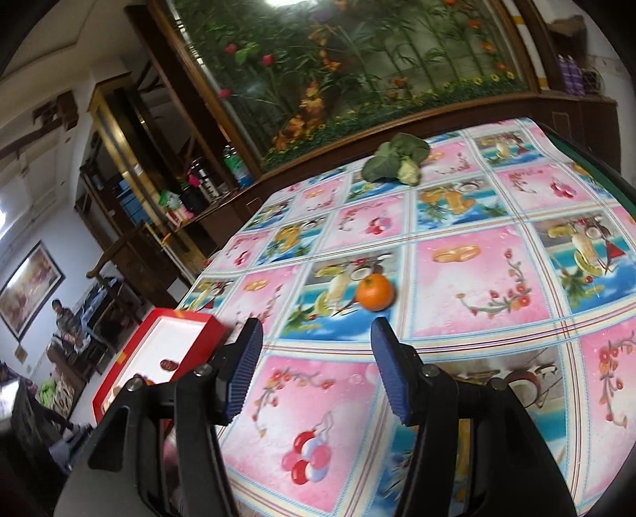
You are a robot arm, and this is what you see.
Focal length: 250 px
Between the spot at [360, 426] and the spot at [202, 83], which is at greater depth?
A) the spot at [202, 83]
B) the spot at [360, 426]
A)
Can you tell how far the spot at [342, 174] is from the camera?
A) 22.1 in
B) 32.8 in
C) 14.9 in
D) 48.8 in
A)
Camera-to-spot at [356, 403] range?
A) 3.3 in
B) 0.9 in
C) 1.7 in
D) 6.4 in
D)
